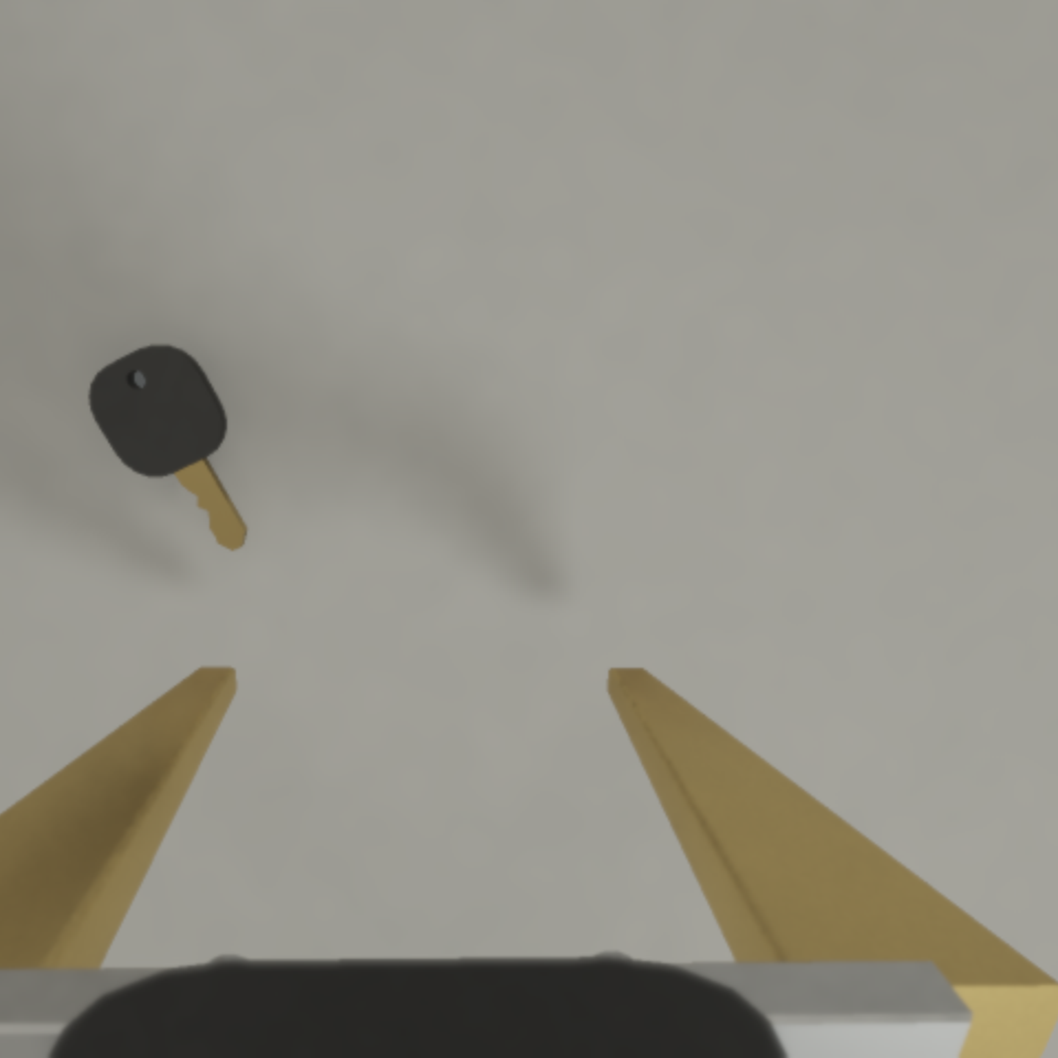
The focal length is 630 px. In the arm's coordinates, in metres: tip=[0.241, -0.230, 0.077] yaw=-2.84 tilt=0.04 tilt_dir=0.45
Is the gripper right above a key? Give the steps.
Key: at (168, 428)
Going straight down, the gripper lands at: (427, 625)
Error right in the image ≈ -0.057 m
Error up in the image ≈ 0.048 m
Image right, in the arm's axes = (cos(yaw), sin(yaw)) = (cos(-2.84), sin(-2.84)) = (-0.955, -0.297)
Image up, in the arm's axes = (-sin(yaw), cos(yaw)) = (0.297, -0.955)
Move = error right * image right + error up * image up = -0.057 * (-0.955, -0.297) + 0.048 * (0.297, -0.955) = (0.069, -0.029) m
Target = tip + move = (0.241, -0.230) + (0.069, -0.029) = (0.310, -0.259) m
Length of the move = sqrt(0.069^2 + (-0.029)^2) = 0.075 m
Lined up (within 0.02 m)? 0.075 >= 0.02, so no
